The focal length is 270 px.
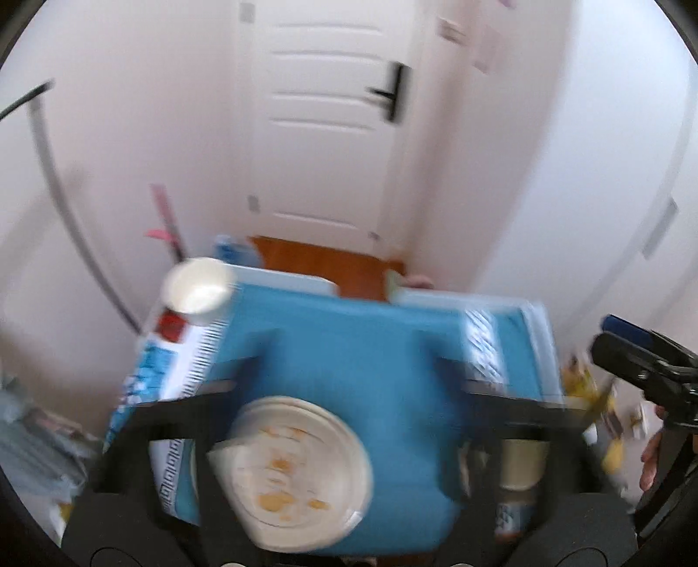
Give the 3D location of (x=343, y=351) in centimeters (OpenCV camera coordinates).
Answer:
(-0.9, 12.3, 41.2)

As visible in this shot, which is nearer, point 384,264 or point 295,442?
point 295,442

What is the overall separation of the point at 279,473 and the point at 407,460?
180 mm

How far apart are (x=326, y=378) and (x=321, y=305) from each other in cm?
13.1

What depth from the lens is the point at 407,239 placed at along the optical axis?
1.565 m

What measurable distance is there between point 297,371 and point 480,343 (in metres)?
0.324

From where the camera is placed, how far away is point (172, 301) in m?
0.364

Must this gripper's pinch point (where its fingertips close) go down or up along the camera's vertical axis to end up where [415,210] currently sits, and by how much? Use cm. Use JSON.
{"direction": "up", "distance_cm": 38.4}

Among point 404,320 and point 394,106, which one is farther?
point 394,106

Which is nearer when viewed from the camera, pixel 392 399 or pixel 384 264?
pixel 392 399

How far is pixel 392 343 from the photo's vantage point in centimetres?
42.9

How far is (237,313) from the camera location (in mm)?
429

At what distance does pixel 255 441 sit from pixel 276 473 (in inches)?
2.01

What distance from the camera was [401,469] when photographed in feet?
0.983

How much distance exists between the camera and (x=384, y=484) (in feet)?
0.926

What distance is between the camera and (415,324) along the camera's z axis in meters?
0.452

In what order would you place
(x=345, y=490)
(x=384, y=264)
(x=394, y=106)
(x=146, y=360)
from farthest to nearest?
(x=384, y=264)
(x=394, y=106)
(x=146, y=360)
(x=345, y=490)

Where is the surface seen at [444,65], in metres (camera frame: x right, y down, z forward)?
(0.407, -0.889, 0.827)

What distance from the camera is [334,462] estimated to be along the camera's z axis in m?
0.267

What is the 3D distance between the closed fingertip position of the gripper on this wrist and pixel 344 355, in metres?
0.294

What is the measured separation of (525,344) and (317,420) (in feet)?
1.352

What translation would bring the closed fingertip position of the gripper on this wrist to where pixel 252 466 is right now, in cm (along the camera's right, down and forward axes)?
(-12.3, 21.2, 12.9)

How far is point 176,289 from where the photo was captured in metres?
0.383

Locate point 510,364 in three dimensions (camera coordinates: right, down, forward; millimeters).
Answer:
(304, 171, 415)

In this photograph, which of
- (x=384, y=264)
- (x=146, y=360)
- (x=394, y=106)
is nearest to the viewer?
(x=146, y=360)

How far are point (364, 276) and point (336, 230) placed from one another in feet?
1.053

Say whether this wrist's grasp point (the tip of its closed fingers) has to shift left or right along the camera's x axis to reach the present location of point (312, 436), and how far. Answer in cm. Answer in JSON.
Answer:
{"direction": "left", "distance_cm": 4.5}
